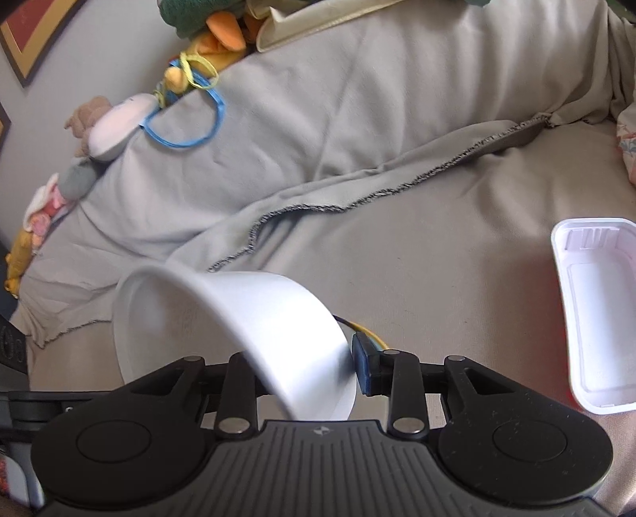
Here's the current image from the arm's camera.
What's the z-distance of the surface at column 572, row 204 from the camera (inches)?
Around 9.8 in.
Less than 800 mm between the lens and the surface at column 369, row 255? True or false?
True.
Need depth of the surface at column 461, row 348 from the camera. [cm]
Around 22.7 cm.
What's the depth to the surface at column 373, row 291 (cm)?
Around 31.4 cm.
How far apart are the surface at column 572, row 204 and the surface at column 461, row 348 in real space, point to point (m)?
Around 0.227 m.
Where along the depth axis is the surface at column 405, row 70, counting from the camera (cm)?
Around 37.4 cm.
